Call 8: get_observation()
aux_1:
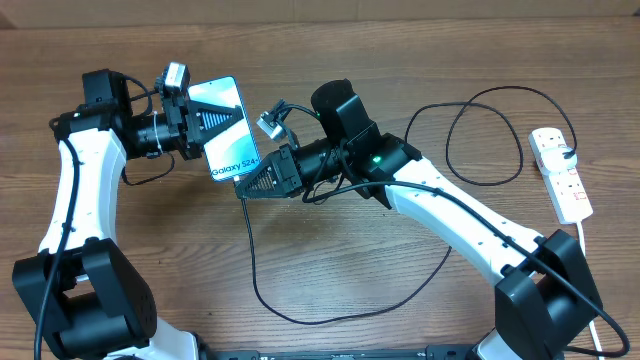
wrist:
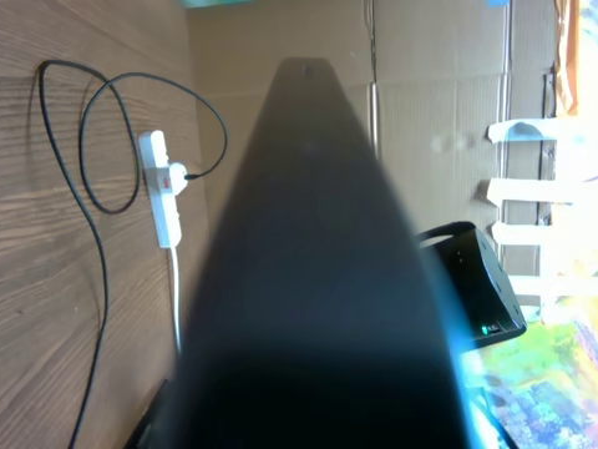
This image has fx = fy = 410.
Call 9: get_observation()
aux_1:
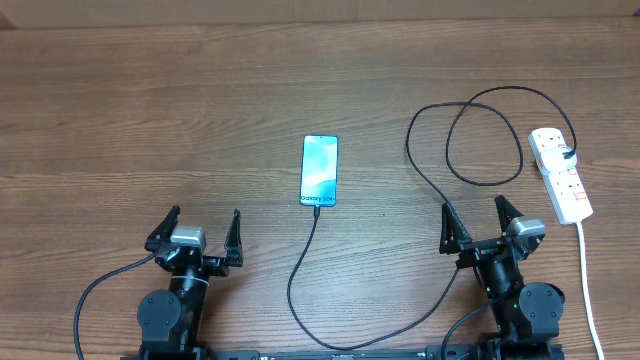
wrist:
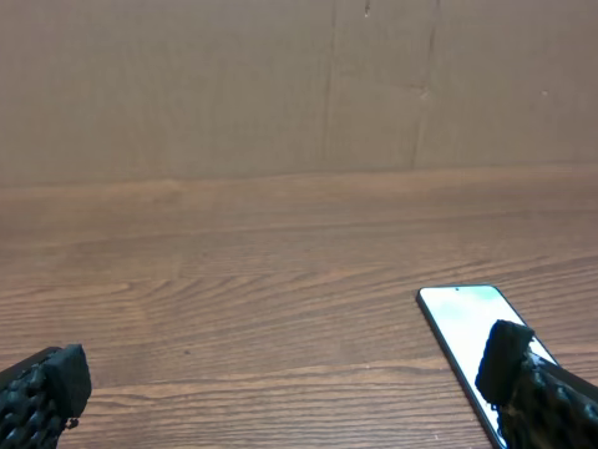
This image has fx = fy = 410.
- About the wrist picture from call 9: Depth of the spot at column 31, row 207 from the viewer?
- 19.9 inches from the camera.
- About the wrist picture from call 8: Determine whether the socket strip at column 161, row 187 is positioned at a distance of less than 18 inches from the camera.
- no
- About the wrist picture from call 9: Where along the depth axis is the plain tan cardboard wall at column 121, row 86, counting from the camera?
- Looks like 20.7 inches.
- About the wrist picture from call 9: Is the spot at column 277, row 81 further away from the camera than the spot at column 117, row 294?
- yes
